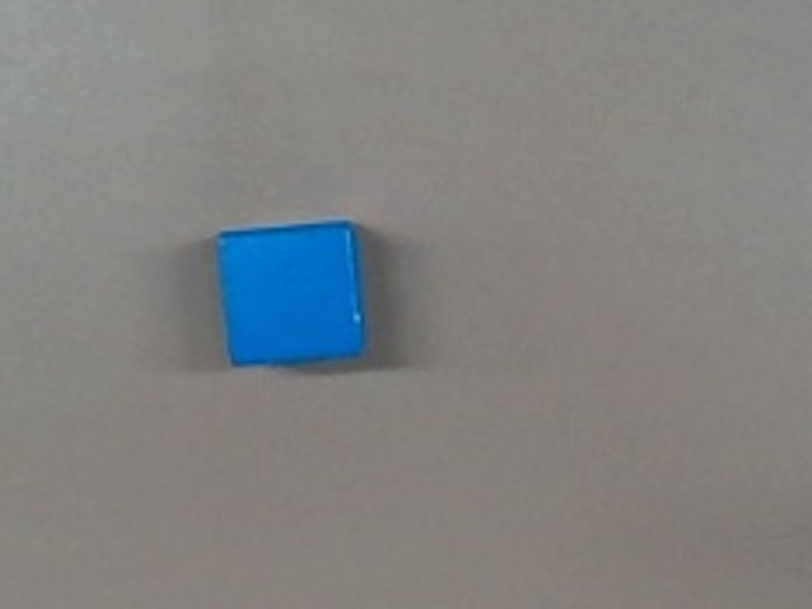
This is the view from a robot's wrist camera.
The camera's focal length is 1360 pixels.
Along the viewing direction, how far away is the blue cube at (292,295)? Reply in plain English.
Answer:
The range from the camera to the blue cube at (292,295) is 503 mm.
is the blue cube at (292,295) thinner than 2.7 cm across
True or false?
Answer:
False.
